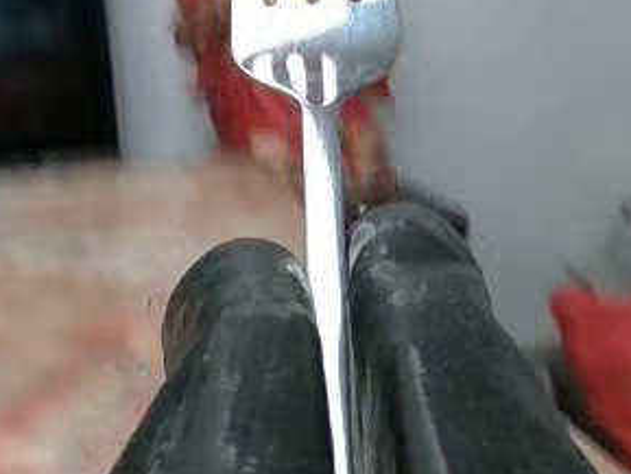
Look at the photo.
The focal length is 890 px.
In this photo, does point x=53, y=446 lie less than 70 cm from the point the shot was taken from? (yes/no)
Yes
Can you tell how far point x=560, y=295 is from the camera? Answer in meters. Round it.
Roughly 0.89 m
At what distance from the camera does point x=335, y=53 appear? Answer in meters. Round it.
Roughly 0.11 m
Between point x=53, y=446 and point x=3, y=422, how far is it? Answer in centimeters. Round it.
Roughly 4 cm
